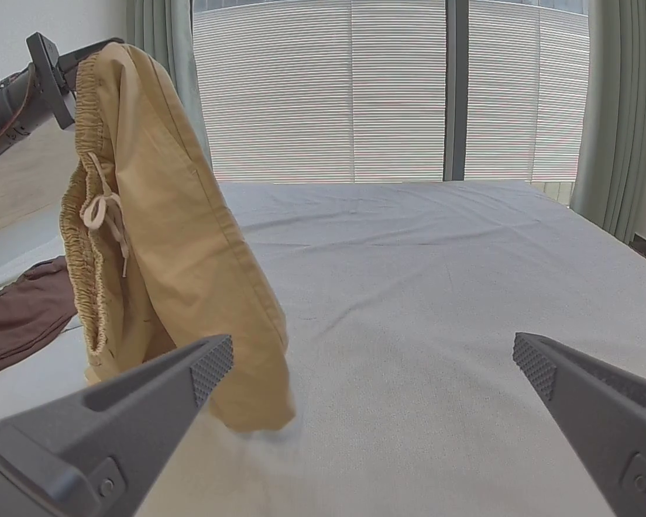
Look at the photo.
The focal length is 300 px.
For the point at (494, 379) versus the point at (263, 151), closer to the camera is the point at (494, 379).
The camera sees the point at (319, 162) at a depth of 155cm.
A string stretched from the point at (319, 162) to the point at (494, 379) would measure 137cm.
Between the point at (388, 77) and the point at (325, 121), the distance is 40cm.
From the viewpoint of this photo, the point at (476, 95) is 119cm away.
The straight-line distance between the point at (141, 4) and the point at (263, 151) is 101cm.
Along the camera's viewing axis, the point at (388, 77) is 130cm out.
Measured from the camera, the point at (325, 121) is 144cm away.
